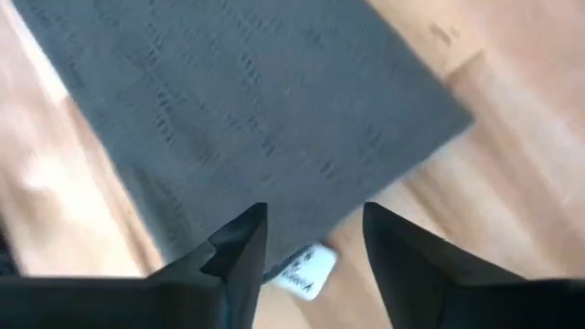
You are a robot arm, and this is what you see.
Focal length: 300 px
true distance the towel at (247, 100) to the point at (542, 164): 169 millimeters
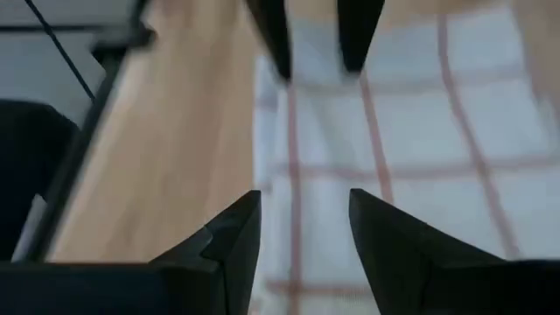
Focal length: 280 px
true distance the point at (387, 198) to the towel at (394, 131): 51 millimeters
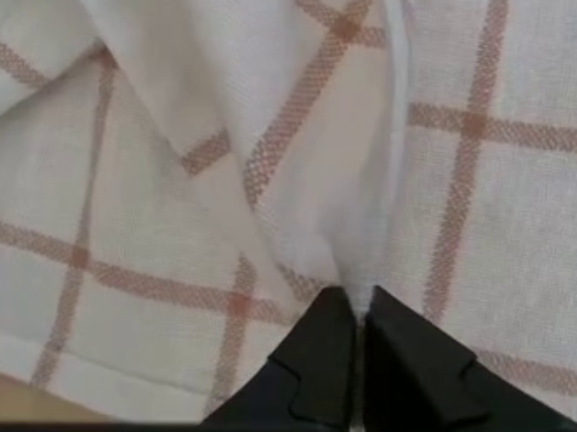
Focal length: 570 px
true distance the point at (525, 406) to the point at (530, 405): 1 millimeter
